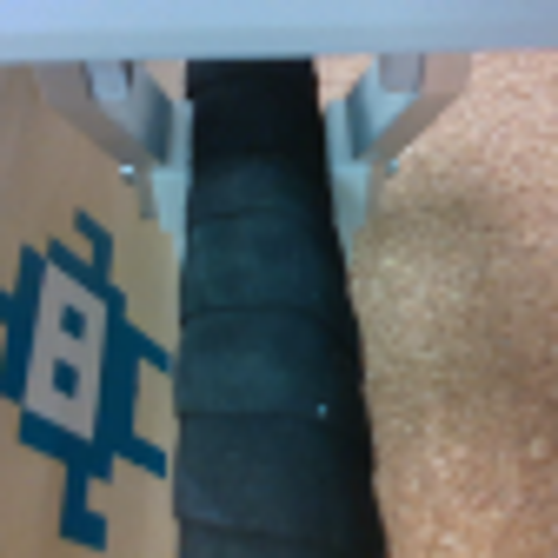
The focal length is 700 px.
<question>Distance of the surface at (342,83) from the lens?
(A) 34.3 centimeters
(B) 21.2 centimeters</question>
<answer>A</answer>
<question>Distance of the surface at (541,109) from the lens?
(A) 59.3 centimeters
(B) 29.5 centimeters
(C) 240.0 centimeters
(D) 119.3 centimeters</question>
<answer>B</answer>
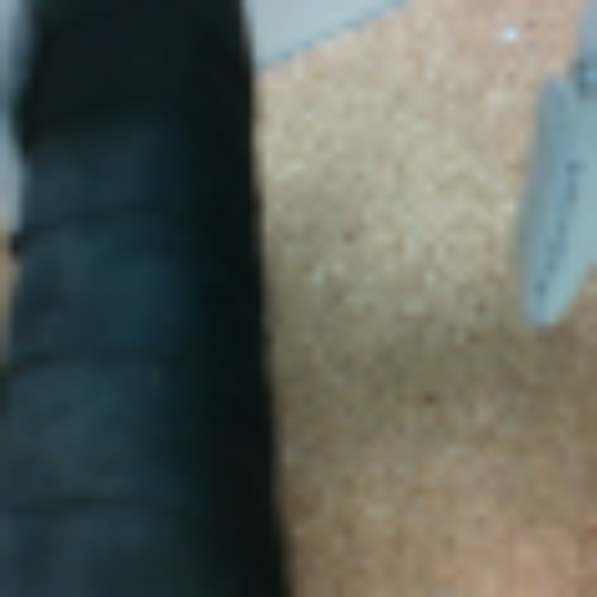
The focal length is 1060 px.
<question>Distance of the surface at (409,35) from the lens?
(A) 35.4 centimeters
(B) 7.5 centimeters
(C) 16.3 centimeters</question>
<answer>A</answer>
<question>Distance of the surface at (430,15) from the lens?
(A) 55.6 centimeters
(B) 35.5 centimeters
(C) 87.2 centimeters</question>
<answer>B</answer>
